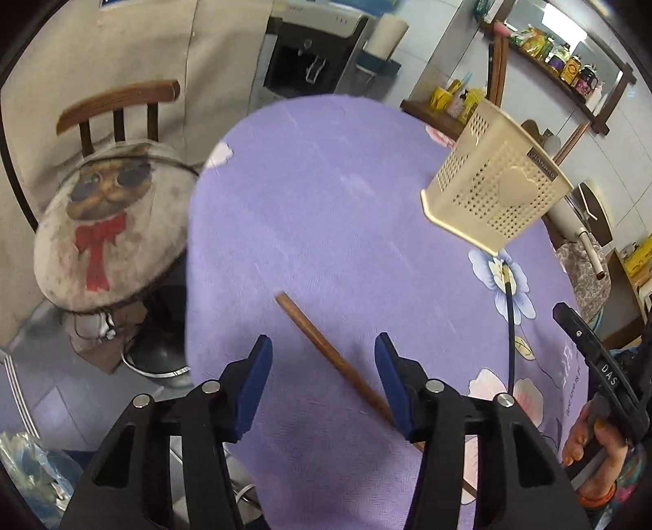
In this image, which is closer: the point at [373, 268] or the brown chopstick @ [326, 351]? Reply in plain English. From the camera's viewpoint, the closer of the point at [373, 268] and the brown chopstick @ [326, 351] is the brown chopstick @ [326, 351].
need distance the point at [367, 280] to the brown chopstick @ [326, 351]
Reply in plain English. The Euclidean distance from the point at [367, 280] to the brown chopstick @ [326, 351] measures 6.7cm.
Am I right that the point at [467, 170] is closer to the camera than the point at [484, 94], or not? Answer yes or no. Yes.
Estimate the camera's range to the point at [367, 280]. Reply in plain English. By my estimate, the point at [367, 280] is 19.0cm from the camera.
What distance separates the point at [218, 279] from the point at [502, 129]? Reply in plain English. A straight line from the point at [218, 279] to the point at [502, 129] would be 26.9cm long.
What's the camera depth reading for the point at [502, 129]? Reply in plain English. The depth of the point at [502, 129] is 15.7cm.
